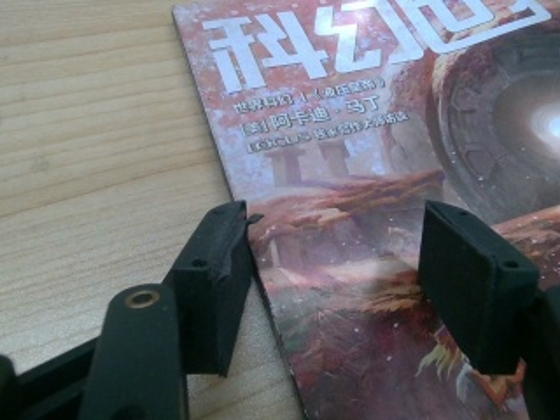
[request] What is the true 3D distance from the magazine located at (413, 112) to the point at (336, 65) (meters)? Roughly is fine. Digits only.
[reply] 0.04
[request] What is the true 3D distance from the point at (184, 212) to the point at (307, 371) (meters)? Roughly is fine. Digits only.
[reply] 0.06
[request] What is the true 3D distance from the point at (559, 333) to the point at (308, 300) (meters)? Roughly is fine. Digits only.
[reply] 0.06
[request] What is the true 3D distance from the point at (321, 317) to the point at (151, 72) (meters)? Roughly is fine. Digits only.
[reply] 0.11
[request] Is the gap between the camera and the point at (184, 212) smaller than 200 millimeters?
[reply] Yep.
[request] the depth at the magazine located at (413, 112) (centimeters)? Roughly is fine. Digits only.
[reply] 14
